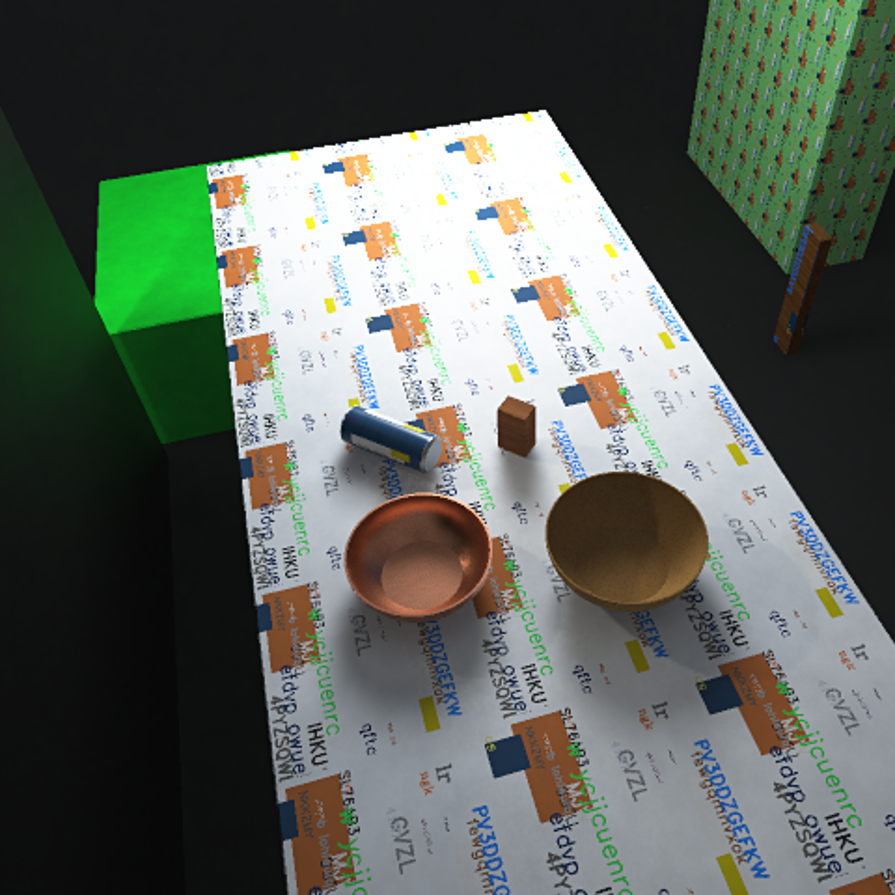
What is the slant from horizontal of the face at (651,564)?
0°
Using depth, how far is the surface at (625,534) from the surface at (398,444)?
31.7 centimetres
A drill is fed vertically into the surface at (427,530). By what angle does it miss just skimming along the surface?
54°
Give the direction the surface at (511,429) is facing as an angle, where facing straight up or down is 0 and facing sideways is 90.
90°
